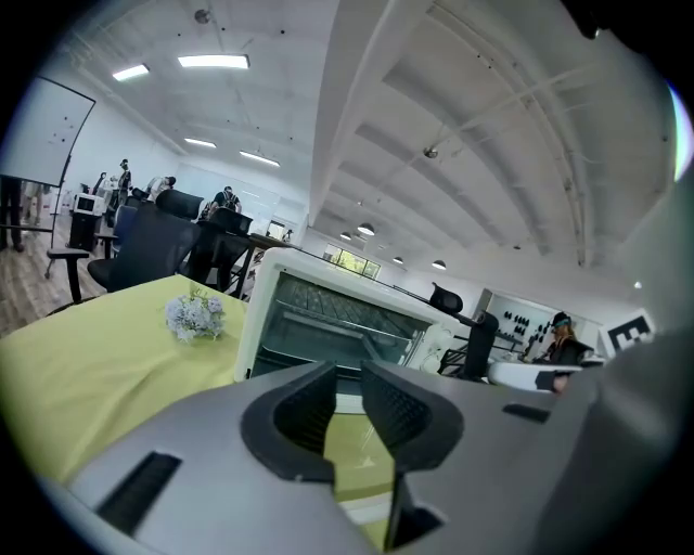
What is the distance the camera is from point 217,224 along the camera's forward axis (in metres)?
1.02

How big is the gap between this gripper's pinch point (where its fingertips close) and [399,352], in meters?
0.33

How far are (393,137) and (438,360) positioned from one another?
3680mm

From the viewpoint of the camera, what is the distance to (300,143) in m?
3.30

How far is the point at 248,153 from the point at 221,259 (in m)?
4.41

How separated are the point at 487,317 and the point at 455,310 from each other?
0.47 m

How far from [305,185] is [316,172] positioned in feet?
8.62

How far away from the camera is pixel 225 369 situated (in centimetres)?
27.6

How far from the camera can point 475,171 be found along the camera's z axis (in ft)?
7.69

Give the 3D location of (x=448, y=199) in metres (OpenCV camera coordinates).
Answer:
(2.502, -2.020, 3.533)

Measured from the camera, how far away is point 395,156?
2965 mm

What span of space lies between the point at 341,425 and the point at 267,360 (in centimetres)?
20.7

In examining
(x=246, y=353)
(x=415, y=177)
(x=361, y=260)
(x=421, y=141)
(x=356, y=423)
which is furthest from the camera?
(x=361, y=260)

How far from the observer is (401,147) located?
8.751 ft

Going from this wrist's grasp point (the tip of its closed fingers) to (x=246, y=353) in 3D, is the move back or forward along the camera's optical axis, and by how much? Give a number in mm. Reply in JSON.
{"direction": "forward", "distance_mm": 132}

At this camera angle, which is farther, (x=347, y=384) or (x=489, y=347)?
(x=489, y=347)

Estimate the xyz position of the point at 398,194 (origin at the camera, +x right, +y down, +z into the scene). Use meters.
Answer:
(1.381, -2.395, 4.193)

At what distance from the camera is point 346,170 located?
3.96 meters

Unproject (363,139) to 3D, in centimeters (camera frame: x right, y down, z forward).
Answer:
(30.1, -291.3, 277.1)

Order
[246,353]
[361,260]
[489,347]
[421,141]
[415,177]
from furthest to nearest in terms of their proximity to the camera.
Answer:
[361,260], [415,177], [421,141], [489,347], [246,353]

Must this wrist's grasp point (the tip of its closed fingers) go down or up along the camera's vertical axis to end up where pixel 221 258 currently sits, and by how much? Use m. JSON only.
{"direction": "up", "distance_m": 0.248}

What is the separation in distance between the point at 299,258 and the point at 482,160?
359.9 cm

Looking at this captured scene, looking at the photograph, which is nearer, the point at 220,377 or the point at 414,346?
the point at 220,377

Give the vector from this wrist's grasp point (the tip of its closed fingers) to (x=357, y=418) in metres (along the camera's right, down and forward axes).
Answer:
(0.010, 0.255, 0.188)

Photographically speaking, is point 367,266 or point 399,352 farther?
point 367,266

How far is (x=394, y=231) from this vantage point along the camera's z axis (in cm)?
555.5

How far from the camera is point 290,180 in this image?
435.6cm
